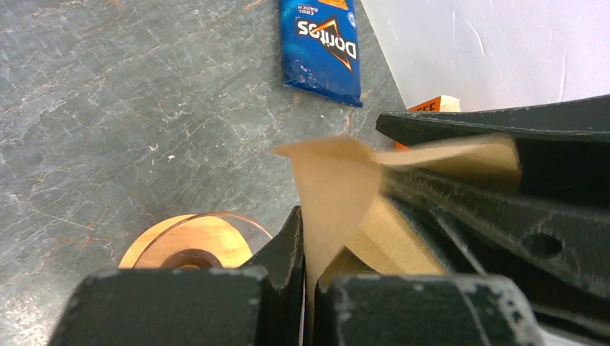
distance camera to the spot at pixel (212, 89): 458 millimetres.
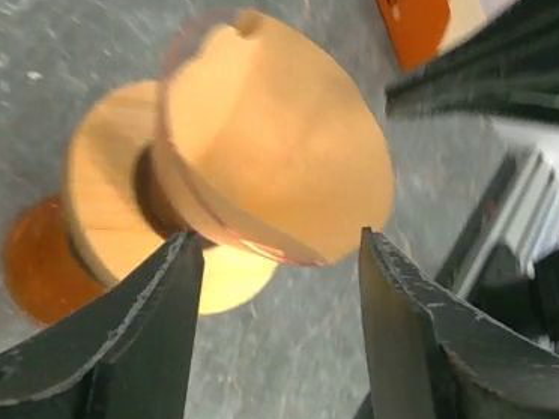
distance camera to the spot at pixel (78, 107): 458 millimetres.
